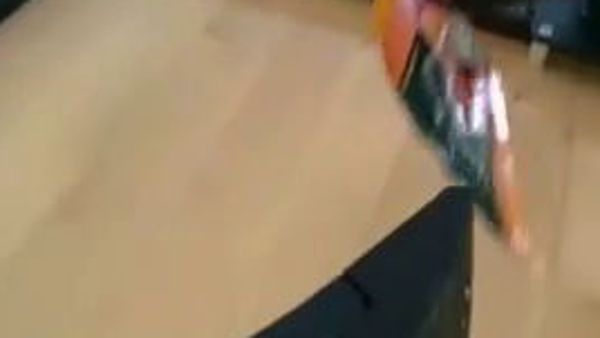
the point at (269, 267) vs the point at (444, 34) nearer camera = The point at (444, 34).
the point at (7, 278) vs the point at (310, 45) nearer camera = The point at (7, 278).
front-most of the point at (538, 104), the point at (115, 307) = The point at (115, 307).
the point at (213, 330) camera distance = 33.1cm.
